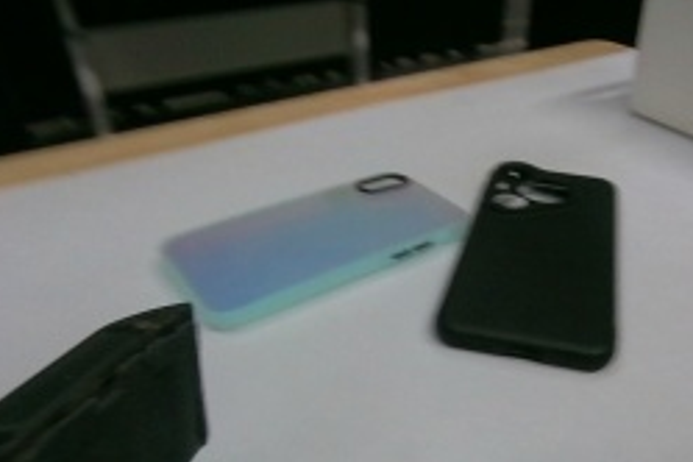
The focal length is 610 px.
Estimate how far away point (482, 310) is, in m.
0.26
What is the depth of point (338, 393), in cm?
23.5
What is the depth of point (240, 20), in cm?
161.3
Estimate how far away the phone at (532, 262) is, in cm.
28.9
